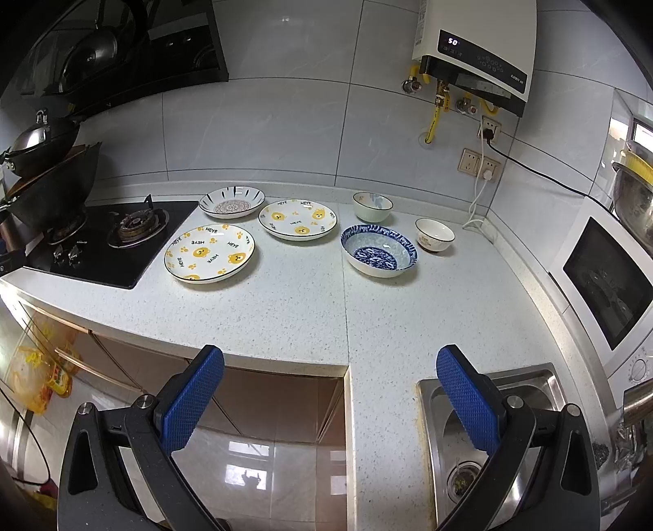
In this image, the depth of the sink at (x=445, y=436) is roughly 27.1 cm.
In this image, the depth of point (x=394, y=118) is roughly 61.2 cm.
In this image, the depth of the blue bowl at (x=378, y=250) is roughly 58.8 cm.
In this image, the depth of point (x=141, y=153) is roughly 63.1 cm.
In this image, the depth of point (x=309, y=436) is roughly 77.7 cm.
